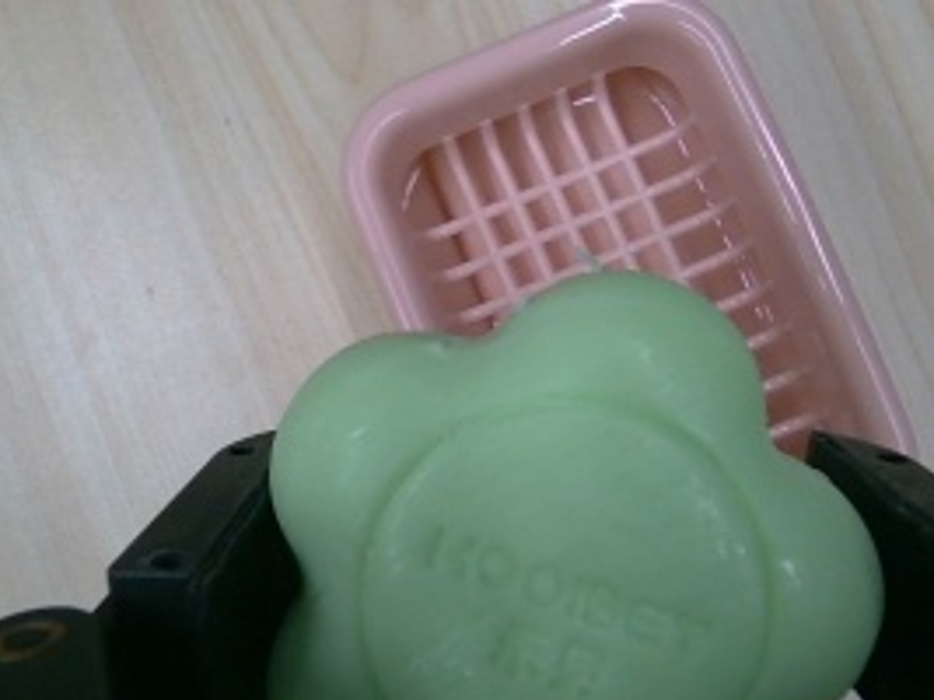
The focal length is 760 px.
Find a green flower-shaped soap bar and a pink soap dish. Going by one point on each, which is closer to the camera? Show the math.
Green flower-shaped soap bar: at (589, 603), depth ≈ 6.5 cm
Pink soap dish: at (578, 152), depth ≈ 16.5 cm
Depths: 6.5 < 16.5
Answer: green flower-shaped soap bar
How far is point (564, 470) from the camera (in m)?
0.07
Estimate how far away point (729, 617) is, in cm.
6.4
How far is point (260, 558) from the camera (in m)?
0.07
